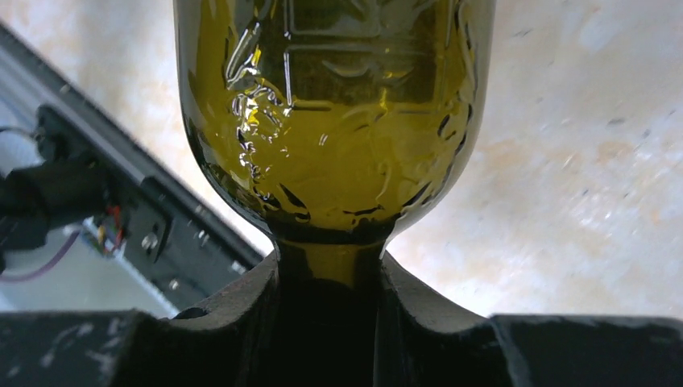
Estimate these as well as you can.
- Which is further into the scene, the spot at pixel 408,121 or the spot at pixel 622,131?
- the spot at pixel 622,131
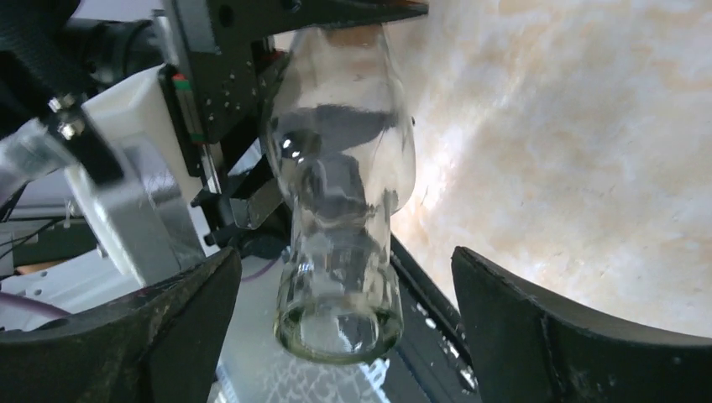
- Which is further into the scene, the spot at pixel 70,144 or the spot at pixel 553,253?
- the spot at pixel 553,253
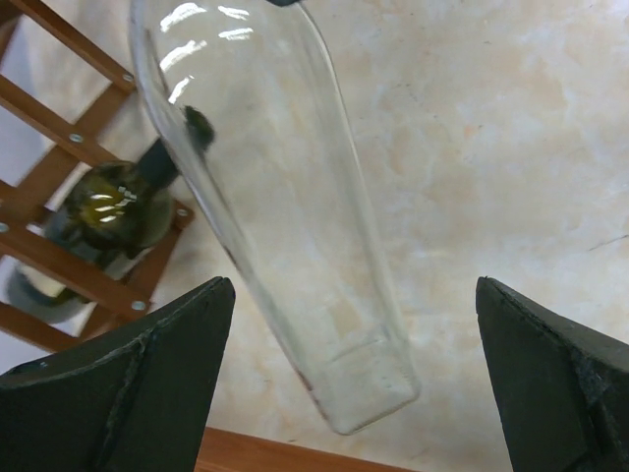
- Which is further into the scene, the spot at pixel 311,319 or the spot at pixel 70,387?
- the spot at pixel 311,319
